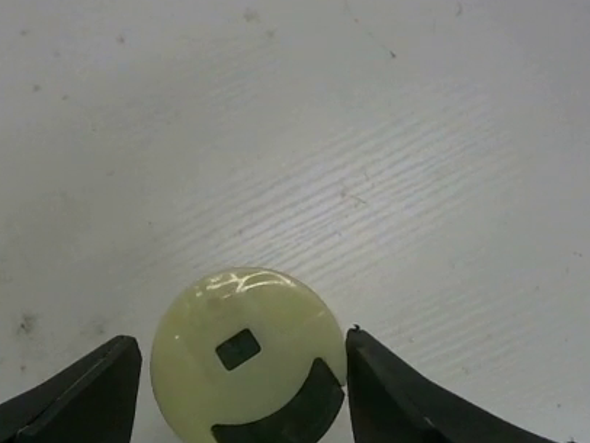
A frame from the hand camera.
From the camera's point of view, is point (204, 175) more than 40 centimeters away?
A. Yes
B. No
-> B
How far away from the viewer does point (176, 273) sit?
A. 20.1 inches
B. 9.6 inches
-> B
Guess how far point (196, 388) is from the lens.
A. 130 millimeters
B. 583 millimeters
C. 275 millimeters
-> A
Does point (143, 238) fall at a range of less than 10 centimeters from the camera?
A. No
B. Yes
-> A
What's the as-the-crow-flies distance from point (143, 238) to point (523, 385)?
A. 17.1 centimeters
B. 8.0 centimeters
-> A
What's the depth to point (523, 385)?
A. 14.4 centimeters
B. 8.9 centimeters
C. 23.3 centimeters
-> C
